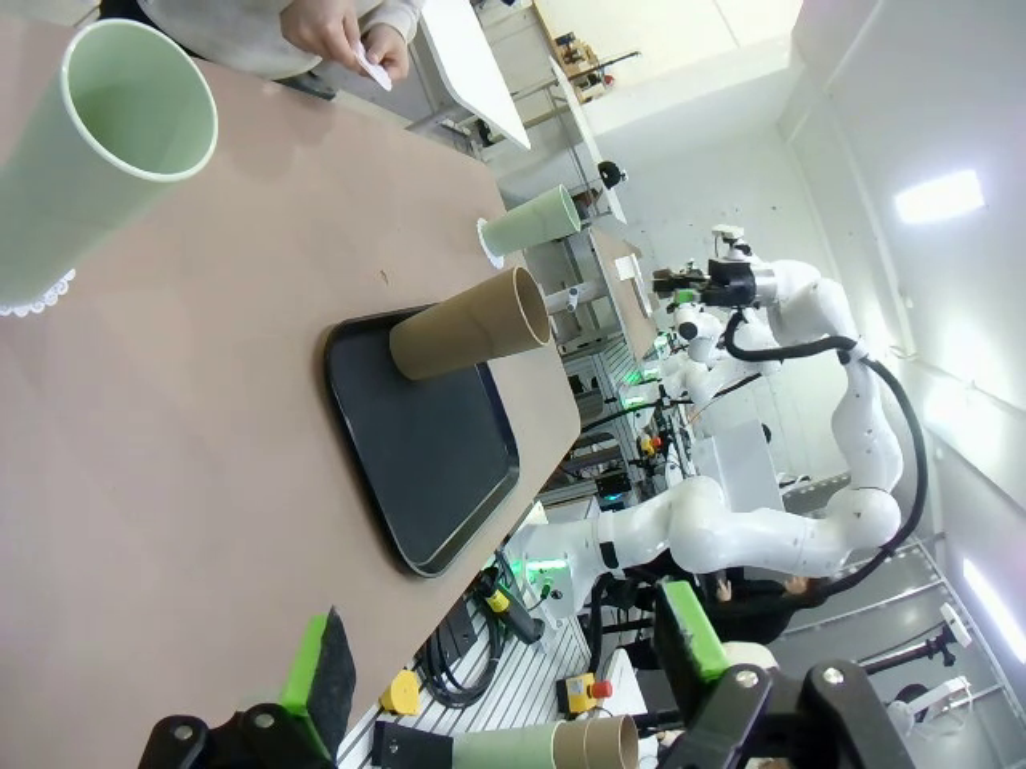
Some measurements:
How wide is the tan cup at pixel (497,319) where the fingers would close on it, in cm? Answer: ~7.1cm
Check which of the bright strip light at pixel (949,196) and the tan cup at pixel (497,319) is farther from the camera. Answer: The bright strip light
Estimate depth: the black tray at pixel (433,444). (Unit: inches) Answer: ~25.2in
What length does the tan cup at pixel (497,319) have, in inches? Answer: ~6.8in
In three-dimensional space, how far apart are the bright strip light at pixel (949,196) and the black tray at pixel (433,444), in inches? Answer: ~128.6in
